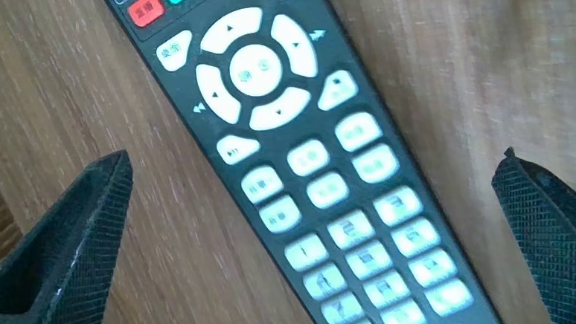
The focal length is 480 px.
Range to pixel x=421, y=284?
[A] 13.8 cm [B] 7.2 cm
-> [A] 13.8 cm
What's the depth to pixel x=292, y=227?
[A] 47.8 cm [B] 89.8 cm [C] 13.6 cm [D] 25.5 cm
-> [C] 13.6 cm
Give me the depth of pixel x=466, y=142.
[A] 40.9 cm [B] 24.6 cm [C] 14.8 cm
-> [C] 14.8 cm
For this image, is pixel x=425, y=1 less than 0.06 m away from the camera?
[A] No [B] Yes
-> [A] No
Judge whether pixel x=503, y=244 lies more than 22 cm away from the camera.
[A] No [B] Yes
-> [A] No
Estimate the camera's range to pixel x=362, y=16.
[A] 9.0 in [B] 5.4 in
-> [B] 5.4 in
